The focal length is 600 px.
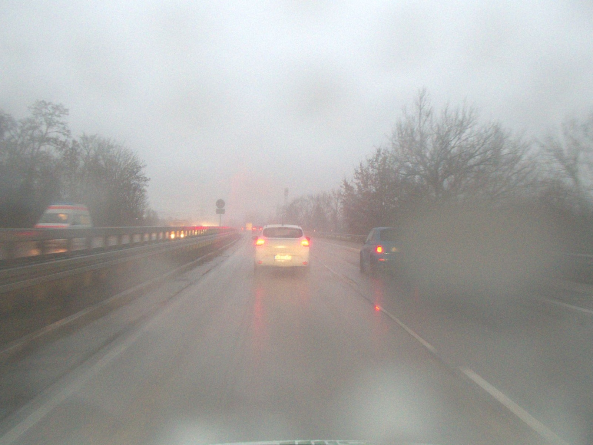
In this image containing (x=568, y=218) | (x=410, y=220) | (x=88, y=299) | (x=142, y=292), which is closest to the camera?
(x=88, y=299)

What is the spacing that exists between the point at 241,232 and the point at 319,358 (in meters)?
10.2

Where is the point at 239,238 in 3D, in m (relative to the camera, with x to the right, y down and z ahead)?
(-1.63, 0.44, 17.04)

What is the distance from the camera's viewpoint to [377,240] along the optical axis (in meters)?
18.1

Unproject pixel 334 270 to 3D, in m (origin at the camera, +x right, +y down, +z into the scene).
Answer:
(1.08, 1.28, 16.96)

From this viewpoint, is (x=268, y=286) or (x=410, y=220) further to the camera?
(x=410, y=220)

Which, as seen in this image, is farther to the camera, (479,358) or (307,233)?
(307,233)

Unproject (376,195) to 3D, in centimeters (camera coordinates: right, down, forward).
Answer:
(242, -76, 1810)

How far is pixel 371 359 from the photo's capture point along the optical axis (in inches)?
269

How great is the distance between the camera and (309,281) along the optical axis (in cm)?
1705

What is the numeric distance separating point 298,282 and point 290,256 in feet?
2.46

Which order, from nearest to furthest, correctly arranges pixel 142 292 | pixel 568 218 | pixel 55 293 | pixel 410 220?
1. pixel 55 293
2. pixel 142 292
3. pixel 410 220
4. pixel 568 218

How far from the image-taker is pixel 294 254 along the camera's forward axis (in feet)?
56.1

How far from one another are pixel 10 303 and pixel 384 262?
1124 centimetres

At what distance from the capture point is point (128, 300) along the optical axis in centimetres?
1130

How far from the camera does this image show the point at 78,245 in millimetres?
11859

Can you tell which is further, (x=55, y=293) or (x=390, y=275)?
(x=390, y=275)

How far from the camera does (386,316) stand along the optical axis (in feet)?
58.7

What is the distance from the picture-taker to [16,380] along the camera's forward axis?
19.7ft

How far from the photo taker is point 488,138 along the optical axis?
4412 cm

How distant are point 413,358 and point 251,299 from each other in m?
10.5

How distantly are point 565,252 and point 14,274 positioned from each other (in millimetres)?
29268

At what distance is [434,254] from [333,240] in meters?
3.18
